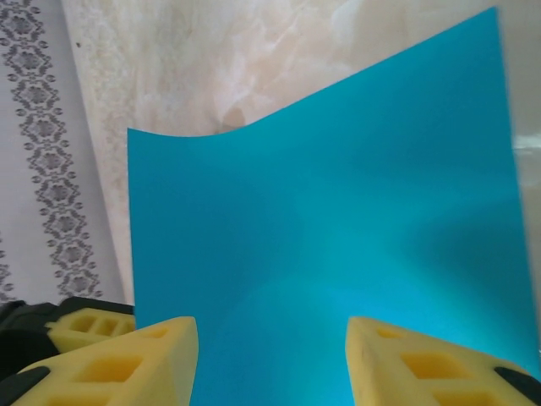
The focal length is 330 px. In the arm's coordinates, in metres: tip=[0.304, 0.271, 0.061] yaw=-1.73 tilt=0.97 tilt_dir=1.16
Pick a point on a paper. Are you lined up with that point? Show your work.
Paper: at (365, 200)
Spot straight below the gripper: (380, 285)
Error right in the picture ≈ -0.008 m
Error up in the picture ≈ 0.029 m
Picture right, in the arm's axes = (cos(yaw), sin(yaw)) = (cos(-1.73), sin(-1.73)) = (-0.159, -0.987)
Picture up, in the arm's axes = (-sin(yaw), cos(yaw)) = (0.987, -0.159)
Move = error right * picture right + error up * picture up = -0.008 * (-0.159, -0.987) + 0.029 * (0.987, -0.159) = (0.030, 0.003) m
Goal = tip + move = (0.304, 0.271) + (0.030, 0.003) = (0.334, 0.274) m
Length of the move = sqrt(0.030^2 + 0.003^2) = 0.030 m
Lined up (within 0.02 m)? 0.030 >= 0.02, so no
